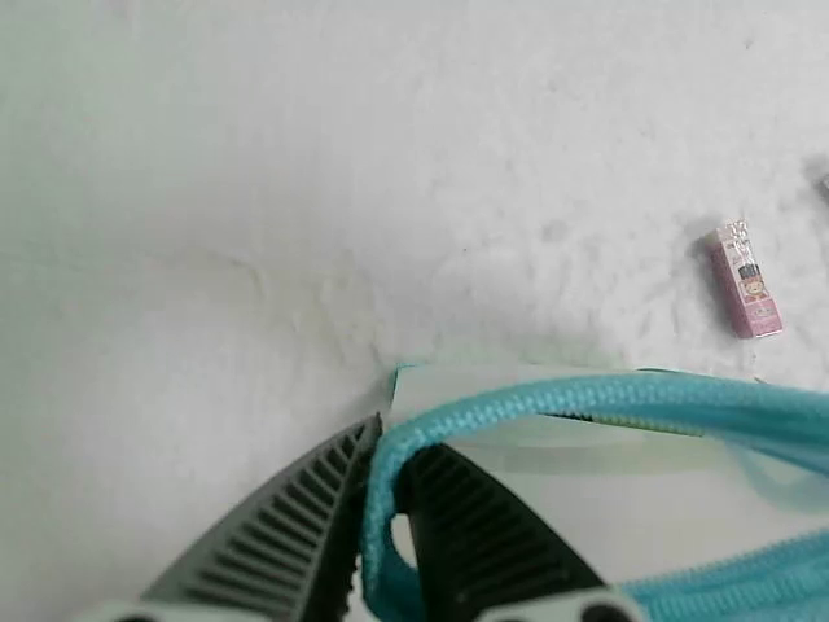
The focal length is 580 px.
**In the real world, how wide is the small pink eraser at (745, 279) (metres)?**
0.021 metres wide.

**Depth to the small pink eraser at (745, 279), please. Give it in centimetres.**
Approximately 30.0 centimetres.

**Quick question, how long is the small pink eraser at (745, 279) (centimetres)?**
5.8 centimetres.

